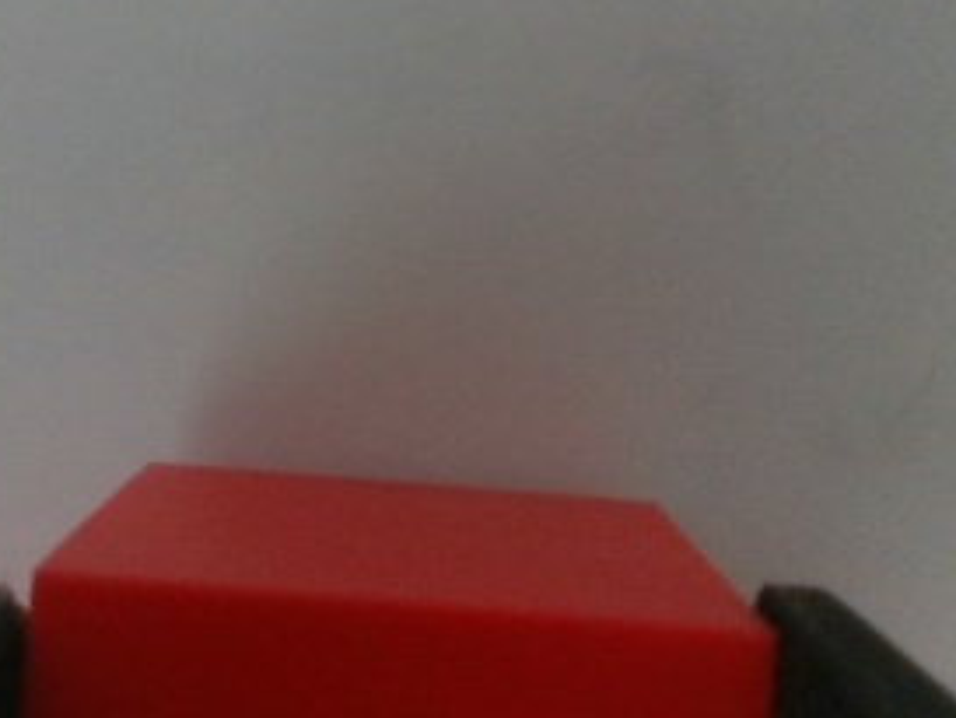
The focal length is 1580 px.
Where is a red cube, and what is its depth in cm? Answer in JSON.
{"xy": [400, 691], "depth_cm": 10.5}
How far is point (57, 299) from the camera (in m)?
0.168
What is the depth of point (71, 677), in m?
0.106
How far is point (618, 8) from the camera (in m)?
0.163
